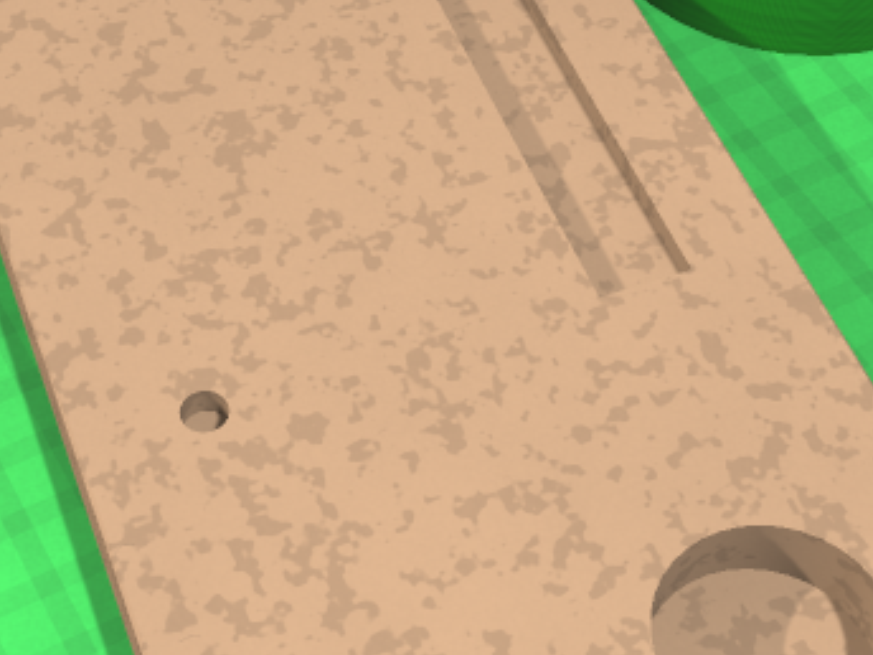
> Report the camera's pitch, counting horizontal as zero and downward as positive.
54 deg
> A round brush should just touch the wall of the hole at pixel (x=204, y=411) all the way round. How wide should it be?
0.6 cm
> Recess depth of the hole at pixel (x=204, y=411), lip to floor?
0.4 cm
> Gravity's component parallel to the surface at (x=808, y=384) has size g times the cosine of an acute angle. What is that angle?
90 deg
